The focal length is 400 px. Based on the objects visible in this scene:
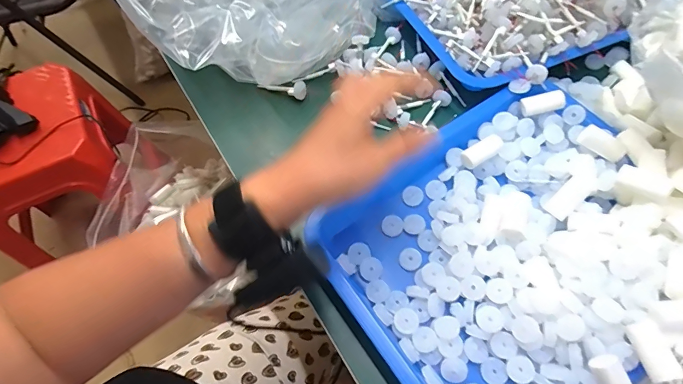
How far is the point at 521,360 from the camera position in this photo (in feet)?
1.061

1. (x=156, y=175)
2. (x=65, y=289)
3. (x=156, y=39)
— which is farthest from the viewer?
(x=156, y=175)

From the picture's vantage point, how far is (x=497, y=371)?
1.077 ft

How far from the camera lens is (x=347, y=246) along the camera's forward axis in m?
0.381

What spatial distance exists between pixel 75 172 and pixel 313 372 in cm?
64.8

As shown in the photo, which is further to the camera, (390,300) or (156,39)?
(156,39)

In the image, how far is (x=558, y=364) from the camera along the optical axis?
12.60 inches

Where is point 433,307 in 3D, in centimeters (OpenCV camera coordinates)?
(8.1, 10.1, 35.0)

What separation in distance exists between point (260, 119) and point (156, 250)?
39.0 cm

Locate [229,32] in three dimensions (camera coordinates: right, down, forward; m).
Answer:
(-0.117, -0.167, 0.412)

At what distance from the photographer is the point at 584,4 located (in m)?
0.459

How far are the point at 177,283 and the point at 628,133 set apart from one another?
0.425 meters

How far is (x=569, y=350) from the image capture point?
0.312 metres

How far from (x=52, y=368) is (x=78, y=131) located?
68.9cm

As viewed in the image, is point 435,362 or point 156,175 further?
point 156,175

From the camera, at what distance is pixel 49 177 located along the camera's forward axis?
797 millimetres

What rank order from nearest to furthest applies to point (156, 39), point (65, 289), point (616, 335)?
point (65, 289) < point (616, 335) < point (156, 39)

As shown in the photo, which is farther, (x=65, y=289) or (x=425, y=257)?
(x=425, y=257)

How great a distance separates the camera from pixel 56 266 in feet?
0.869

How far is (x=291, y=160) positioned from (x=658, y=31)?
0.311 meters

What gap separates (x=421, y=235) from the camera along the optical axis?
38.5 cm

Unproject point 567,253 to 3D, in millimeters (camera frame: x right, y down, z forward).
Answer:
(195, 53, 344)

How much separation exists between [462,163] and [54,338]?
370mm
